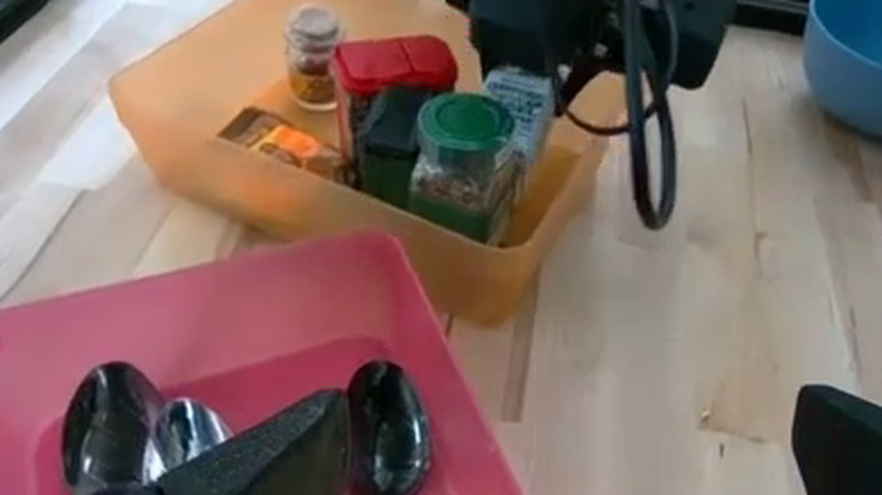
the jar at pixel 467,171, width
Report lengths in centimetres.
about 5.2 cm

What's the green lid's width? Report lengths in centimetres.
about 4.3 cm

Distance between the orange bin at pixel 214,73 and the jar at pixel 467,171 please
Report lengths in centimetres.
about 23.1 cm

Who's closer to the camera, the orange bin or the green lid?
the green lid

